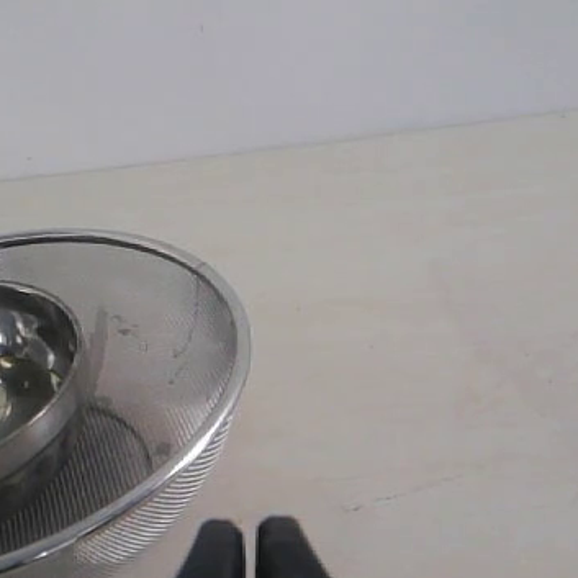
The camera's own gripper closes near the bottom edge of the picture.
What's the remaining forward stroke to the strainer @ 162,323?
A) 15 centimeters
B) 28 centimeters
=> B
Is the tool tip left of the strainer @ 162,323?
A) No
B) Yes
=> A
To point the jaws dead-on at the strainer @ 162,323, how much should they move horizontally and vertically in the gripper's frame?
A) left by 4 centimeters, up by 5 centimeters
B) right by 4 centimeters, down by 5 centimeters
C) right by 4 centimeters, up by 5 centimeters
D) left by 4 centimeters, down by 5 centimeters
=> D
